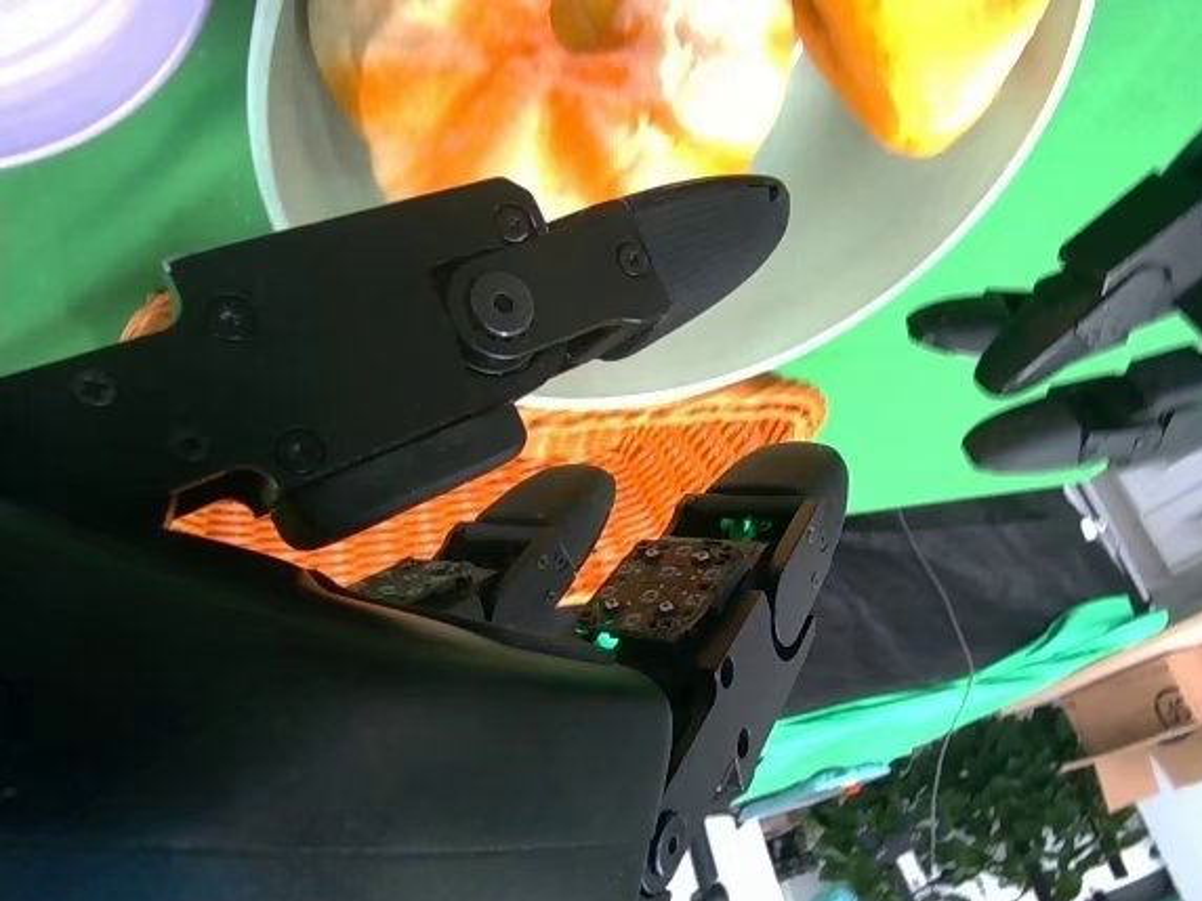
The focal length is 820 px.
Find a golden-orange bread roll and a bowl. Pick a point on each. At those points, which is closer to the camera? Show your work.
Golden-orange bread roll: at (581, 99), depth: about 17.7 cm
Bowl: at (879, 215), depth: about 26.8 cm
Compare the depths: 17.7 < 26.8
Answer: golden-orange bread roll
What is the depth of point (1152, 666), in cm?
220.5
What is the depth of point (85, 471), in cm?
6.1
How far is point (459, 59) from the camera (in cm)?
17.4
